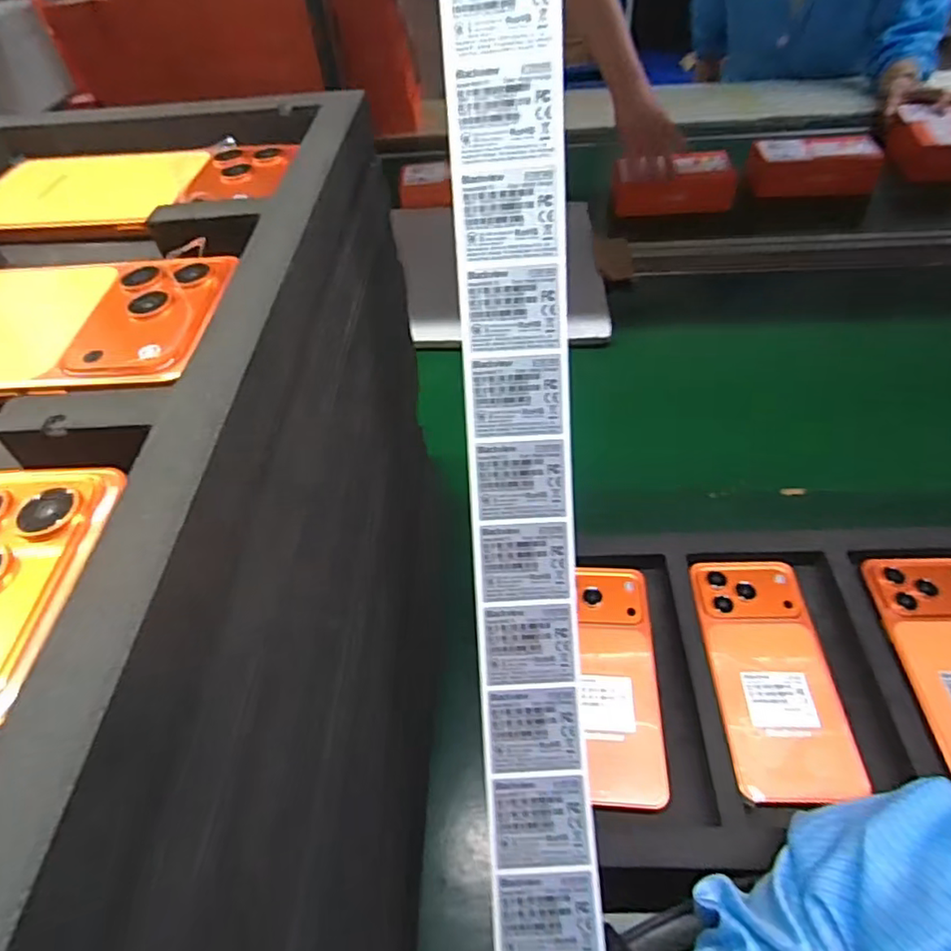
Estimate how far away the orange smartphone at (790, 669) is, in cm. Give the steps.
Edges: (750, 561), (809, 804)
Actual span across the view ~ 17.0 cm
Apparent span = sqrt((809 - 750)**2 + (804 - 561)**2) = 250 px
Focal length ~ 600 px
Distance = focal length * actual span / apparent span = 600 * 17.0 / 250 = 40.8 cm
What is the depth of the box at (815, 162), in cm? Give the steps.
Edges: (746, 171), (883, 163)
Actual span across the view ~ 23.4 cm
Apparent span = sqrt((883 - 746)**2 + (171 - 163)**2) = 137 px
Distance = focal length * actual span / apparent span = 600 * 23.4 / 137 = 102.5 cm
